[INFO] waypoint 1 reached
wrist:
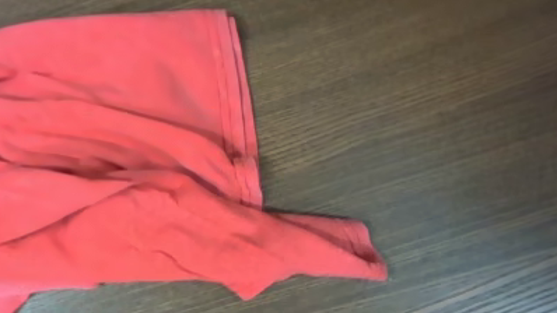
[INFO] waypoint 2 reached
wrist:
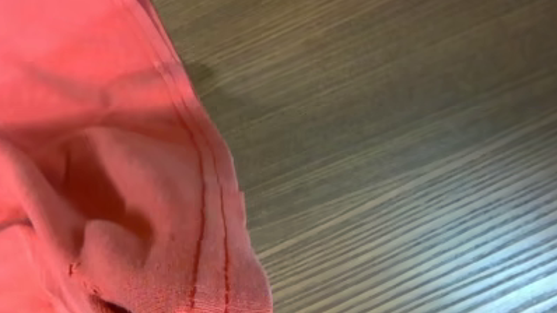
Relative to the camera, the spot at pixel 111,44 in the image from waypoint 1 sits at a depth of 32.3 cm.
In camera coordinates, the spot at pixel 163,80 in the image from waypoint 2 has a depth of 31.3 cm.
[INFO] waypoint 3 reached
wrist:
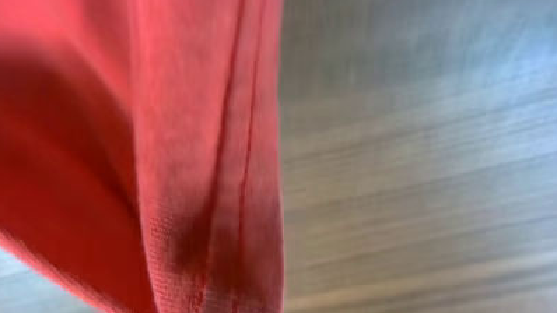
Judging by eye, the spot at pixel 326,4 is 17.1 cm from the camera.
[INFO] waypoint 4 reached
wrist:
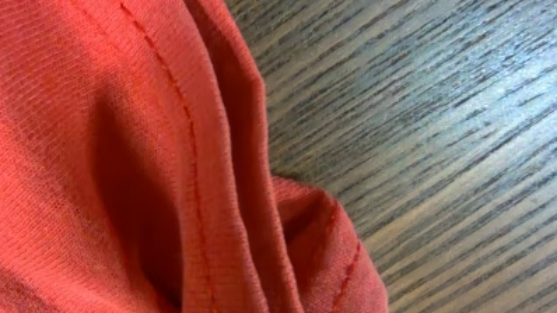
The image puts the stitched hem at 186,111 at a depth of 7.9 cm.
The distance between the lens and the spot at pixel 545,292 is 11.0 cm.
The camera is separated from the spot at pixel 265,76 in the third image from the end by 32.7 cm.
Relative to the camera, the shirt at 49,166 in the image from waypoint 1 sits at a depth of 30.3 cm.
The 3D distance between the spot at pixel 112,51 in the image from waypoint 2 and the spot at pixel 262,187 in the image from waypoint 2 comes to 14.4 cm.
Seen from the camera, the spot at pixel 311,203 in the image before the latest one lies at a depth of 22.6 cm.
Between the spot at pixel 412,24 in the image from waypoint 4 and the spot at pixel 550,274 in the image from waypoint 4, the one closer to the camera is the spot at pixel 412,24 in the image from waypoint 4.
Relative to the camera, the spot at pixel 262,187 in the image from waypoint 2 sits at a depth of 32.9 cm.
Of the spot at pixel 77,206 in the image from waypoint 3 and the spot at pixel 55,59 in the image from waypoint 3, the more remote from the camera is the spot at pixel 77,206 in the image from waypoint 3.
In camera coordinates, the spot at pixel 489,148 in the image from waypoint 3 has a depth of 21.5 cm.
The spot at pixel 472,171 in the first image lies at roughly 34.5 cm from the camera.
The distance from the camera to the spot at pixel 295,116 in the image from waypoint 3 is 19.7 cm.
